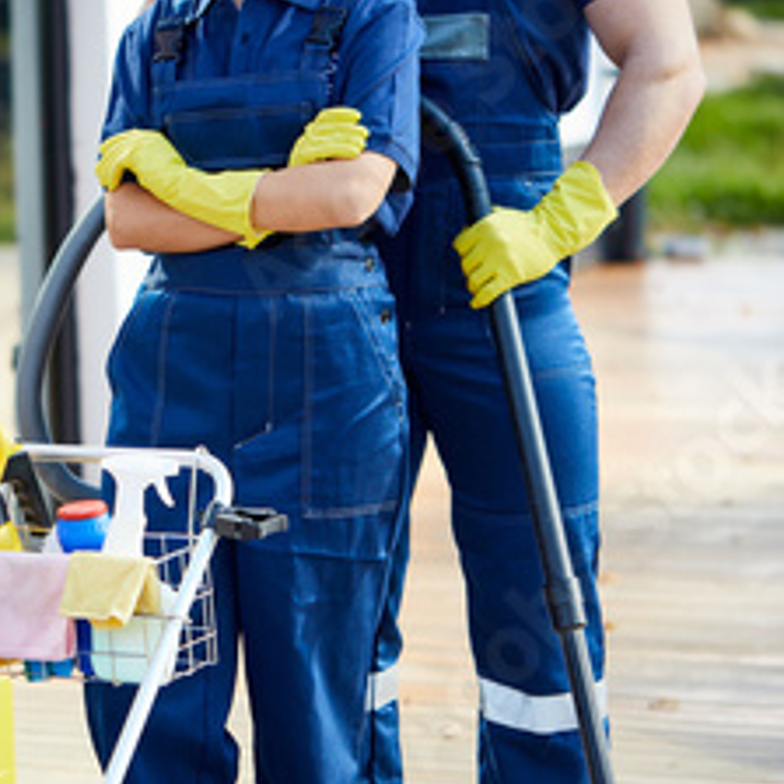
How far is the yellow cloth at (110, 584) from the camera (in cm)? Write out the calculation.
Opposite edges: (63, 589), (160, 589)
Real size ≈ 10.4 cm
Size in the image = 160 - 63 = 97 px
Focal length ≈ 5500 px
Depth = focal length · real size / size in the image = 5500 · 10.4 / 97 = 589.7 cm
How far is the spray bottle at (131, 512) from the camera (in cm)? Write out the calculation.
Opposite edges: (138, 450), (138, 557)
Real size ≈ 11.7 cm
Size in the image = 557 - 450 = 107 px
Depth = focal length · real size / size in the image = 5500 · 11.7 / 107 = 601.4 cm
